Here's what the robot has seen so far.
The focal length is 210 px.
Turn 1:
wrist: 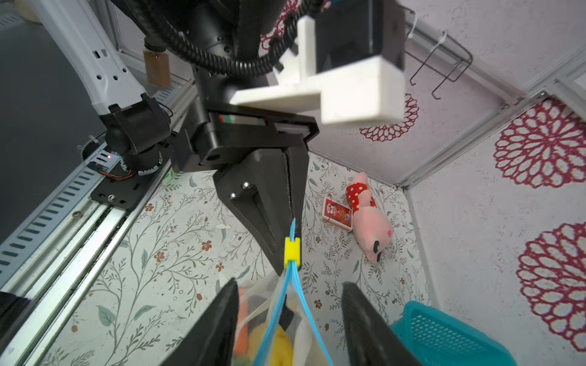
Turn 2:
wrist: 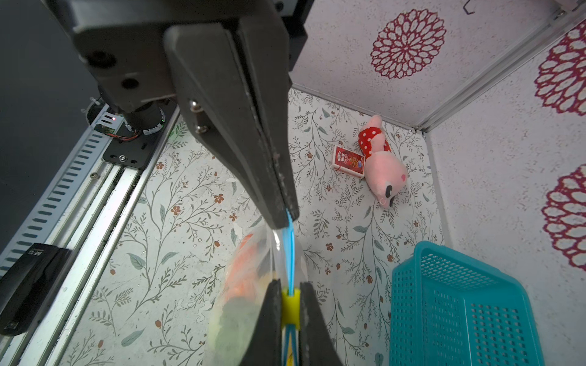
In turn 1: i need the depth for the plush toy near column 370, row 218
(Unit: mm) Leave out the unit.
486

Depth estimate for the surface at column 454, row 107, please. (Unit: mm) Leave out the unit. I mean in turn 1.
563

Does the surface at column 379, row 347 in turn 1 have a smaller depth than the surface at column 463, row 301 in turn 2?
Yep.

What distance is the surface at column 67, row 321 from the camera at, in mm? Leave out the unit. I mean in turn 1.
281

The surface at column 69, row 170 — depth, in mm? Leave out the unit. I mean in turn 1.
377

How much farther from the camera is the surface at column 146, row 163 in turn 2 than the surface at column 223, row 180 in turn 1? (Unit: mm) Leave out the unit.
241

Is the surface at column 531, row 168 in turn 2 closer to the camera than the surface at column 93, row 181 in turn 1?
Nope.

